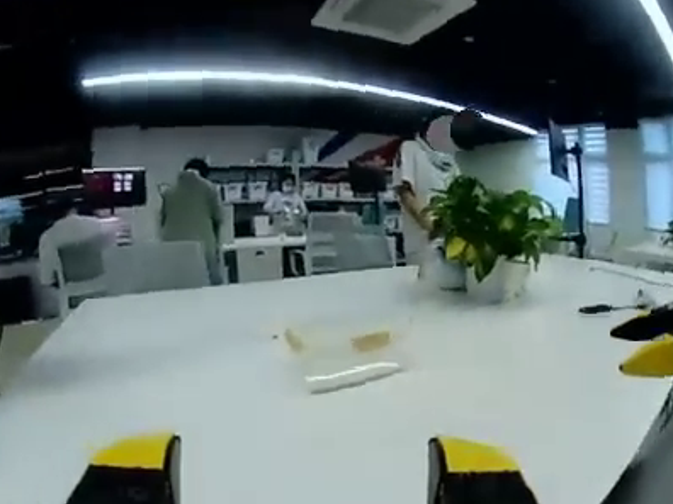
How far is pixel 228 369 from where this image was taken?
52.8 cm

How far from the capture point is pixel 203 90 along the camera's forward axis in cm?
484.3

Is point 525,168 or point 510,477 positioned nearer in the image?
point 510,477

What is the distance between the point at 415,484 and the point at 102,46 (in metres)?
4.258

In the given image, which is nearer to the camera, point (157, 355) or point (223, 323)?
point (157, 355)

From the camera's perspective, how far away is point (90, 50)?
107.06 inches

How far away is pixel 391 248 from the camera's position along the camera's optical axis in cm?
311.3

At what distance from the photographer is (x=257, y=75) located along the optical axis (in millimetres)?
4045

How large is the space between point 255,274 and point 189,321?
2424 millimetres

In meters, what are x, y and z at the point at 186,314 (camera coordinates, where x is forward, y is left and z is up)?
(0.850, 0.383, -0.159)

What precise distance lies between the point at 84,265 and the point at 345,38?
10.700 feet

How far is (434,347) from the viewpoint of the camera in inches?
23.78

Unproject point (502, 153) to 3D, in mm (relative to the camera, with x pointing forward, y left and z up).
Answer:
(5882, -3031, 1809)

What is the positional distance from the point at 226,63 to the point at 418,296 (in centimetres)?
392.3

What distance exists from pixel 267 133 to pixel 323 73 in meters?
2.105

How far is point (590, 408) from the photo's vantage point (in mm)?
336

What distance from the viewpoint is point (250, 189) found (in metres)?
5.755

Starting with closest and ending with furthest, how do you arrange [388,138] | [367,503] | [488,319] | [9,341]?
[367,503] → [488,319] → [9,341] → [388,138]

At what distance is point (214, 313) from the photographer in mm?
858

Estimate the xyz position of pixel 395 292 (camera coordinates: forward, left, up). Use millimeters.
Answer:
(1049, -174, -119)

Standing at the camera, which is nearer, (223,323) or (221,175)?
(223,323)

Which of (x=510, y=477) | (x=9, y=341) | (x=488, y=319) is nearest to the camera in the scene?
(x=510, y=477)

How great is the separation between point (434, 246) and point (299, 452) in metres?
0.881
